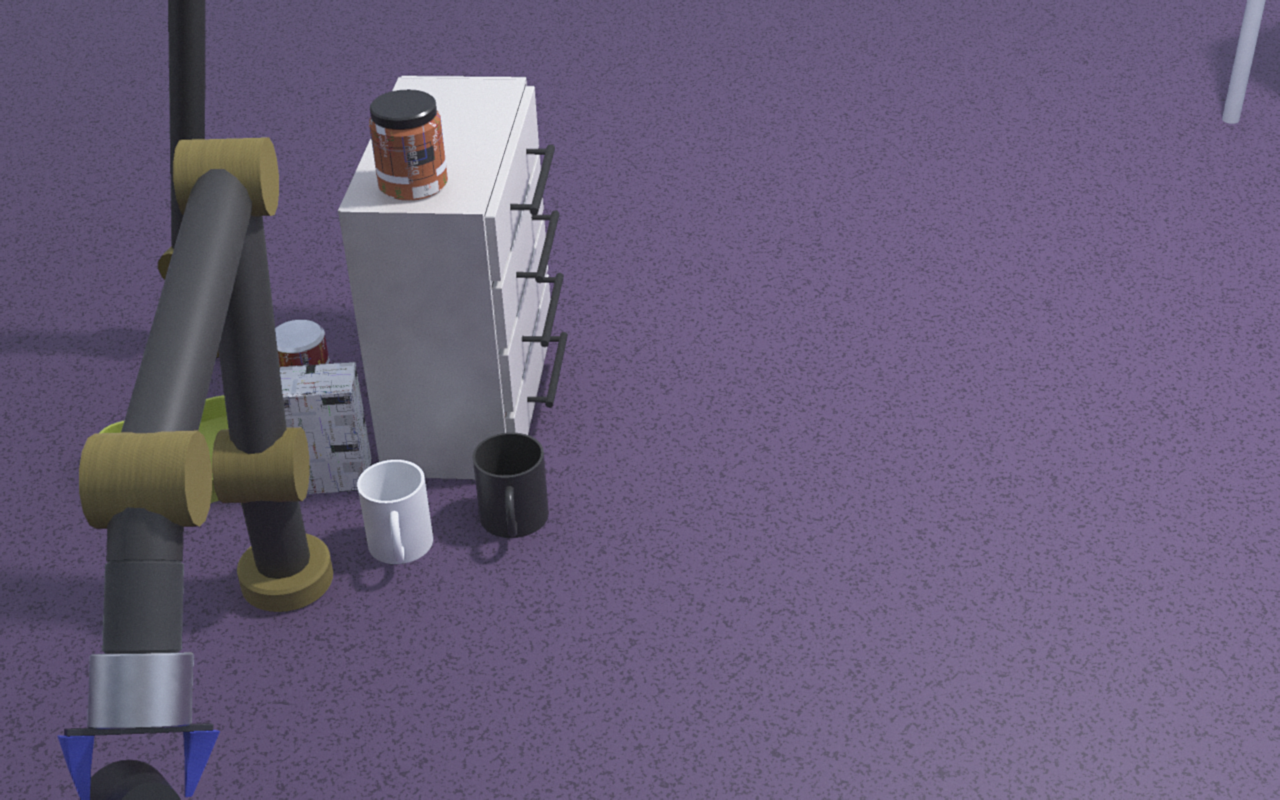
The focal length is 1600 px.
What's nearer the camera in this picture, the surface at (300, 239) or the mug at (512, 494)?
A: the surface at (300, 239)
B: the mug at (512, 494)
B: the mug at (512, 494)
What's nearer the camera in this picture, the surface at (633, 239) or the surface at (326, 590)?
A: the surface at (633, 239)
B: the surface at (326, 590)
B: the surface at (326, 590)
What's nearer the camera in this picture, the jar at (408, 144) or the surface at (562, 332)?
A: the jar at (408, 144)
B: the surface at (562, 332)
A: the jar at (408, 144)
